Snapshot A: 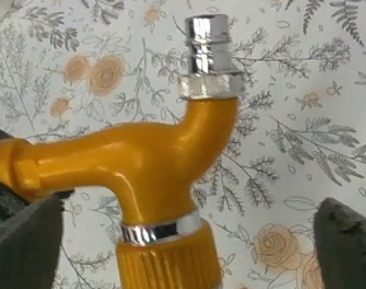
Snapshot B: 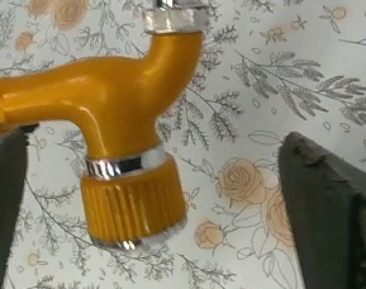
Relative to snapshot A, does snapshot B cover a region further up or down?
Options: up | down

down

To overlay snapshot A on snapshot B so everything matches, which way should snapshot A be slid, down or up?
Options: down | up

up

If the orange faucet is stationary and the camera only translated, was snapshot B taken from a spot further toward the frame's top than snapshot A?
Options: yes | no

no

